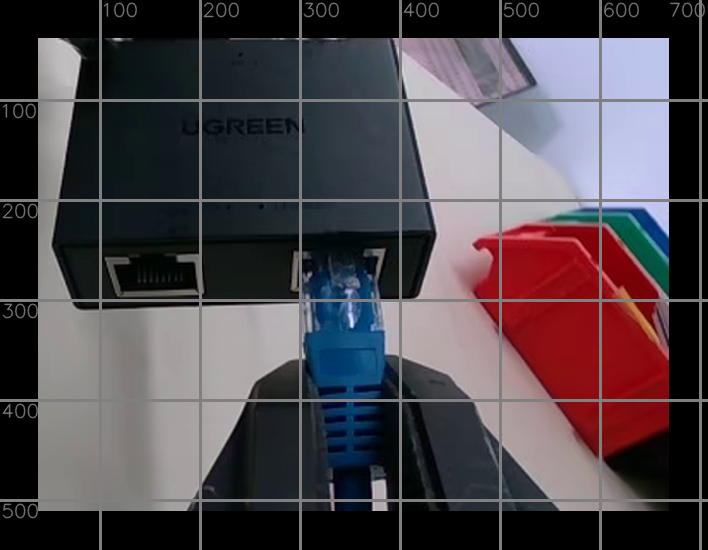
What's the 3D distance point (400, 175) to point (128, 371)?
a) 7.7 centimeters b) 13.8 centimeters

b

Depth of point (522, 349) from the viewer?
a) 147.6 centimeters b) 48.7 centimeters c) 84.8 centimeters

b

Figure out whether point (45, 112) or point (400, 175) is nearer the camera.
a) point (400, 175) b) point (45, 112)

a

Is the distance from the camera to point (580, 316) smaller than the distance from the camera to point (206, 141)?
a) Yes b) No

b

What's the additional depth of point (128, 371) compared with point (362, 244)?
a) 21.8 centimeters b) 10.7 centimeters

b

